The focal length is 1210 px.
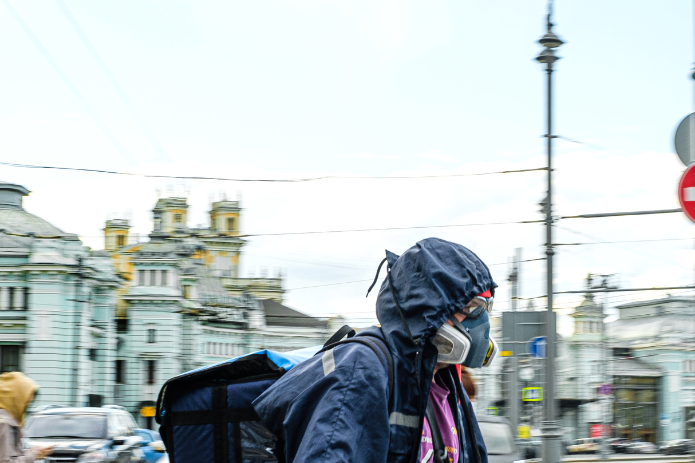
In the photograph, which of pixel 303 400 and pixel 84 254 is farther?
pixel 84 254

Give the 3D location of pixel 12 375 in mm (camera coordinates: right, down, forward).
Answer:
(-2191, 941, 7934)

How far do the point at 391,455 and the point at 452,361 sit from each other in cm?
30

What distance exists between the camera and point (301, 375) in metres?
2.91

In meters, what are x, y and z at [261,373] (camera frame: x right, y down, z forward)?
(-0.23, 0.38, 3.25)

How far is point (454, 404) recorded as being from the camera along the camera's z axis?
326cm

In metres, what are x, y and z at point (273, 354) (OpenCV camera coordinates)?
(-0.20, 0.33, 3.23)

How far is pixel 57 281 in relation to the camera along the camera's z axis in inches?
2988

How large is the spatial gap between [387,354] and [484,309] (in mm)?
368

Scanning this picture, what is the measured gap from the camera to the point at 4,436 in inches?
304

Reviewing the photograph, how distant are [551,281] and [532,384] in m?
15.1

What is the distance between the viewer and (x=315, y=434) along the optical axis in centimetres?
274

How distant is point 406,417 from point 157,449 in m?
17.0

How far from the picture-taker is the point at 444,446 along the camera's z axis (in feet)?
10.3

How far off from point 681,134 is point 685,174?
0.96 metres

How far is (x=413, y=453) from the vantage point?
9.42ft

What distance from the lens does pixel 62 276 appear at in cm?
7583

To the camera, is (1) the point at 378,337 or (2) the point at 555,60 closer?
(1) the point at 378,337

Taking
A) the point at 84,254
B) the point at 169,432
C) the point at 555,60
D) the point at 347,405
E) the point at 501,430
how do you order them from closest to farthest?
the point at 347,405, the point at 169,432, the point at 501,430, the point at 555,60, the point at 84,254

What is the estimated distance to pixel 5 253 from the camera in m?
76.0

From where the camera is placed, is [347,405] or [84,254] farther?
[84,254]

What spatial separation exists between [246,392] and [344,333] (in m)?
0.31

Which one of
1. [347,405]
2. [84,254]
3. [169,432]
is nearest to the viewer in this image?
[347,405]
